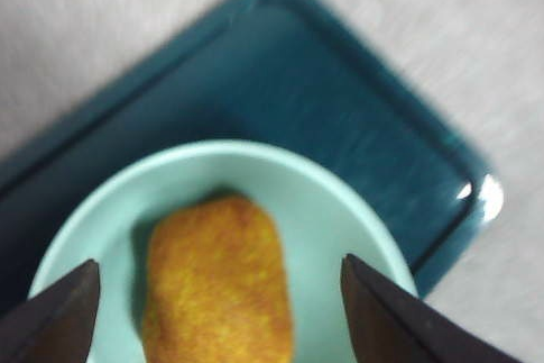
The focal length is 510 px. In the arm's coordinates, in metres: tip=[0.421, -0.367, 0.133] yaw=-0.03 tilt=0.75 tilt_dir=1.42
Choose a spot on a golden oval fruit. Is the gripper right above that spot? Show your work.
Golden oval fruit: at (217, 301)
Where the gripper would land: (209, 294)
Gap right in the image ≈ 0.002 m
Gap up in the image ≈ -0.002 m
Image right, in the arm's axes = (cos(yaw), sin(yaw)) = (cos(-0.03), sin(-0.03)) = (1.000, -0.030)
Image up, in the arm's axes = (-sin(yaw), cos(yaw)) = (0.030, 1.000)
Move = gap right × image right + gap up × image up = 0.002 × (1.000, -0.030) + (-0.002) × (0.030, 1.000) = (0.002, -0.002) m
Goal = tip + move = (0.421, -0.367) + (0.002, -0.002) = (0.423, -0.369) m
Length of the move = √(0.002² + (-0.002)²) = 0.003 m
Lined up (within 0.02 m)? 0.003 < 0.02, so yes
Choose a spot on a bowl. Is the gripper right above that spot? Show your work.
Bowl: at (326, 205)
Where the gripper would land: (209, 294)
Gap right in the image ≈ 0.042 m
Gap up in the image ≈ 0.032 m
Image right, in the arm's axes = (cos(yaw), sin(yaw)) = (cos(-0.03), sin(-0.03)) = (1.000, -0.030)
Image up, in the arm's axes = (-sin(yaw), cos(yaw)) = (0.030, 1.000)
Move = gap right × image right + gap up × image up = 0.042 × (1.000, -0.030) + 0.032 × (0.030, 1.000) = (0.043, 0.031) m
Goal = tip + move = (0.421, -0.367) + (0.043, 0.031) = (0.464, -0.336) m
Length of the move = √(0.043² + 0.031²) = 0.053 m
Lined up (within 0.02 m)? 0.053 ≥ 0.02, so no
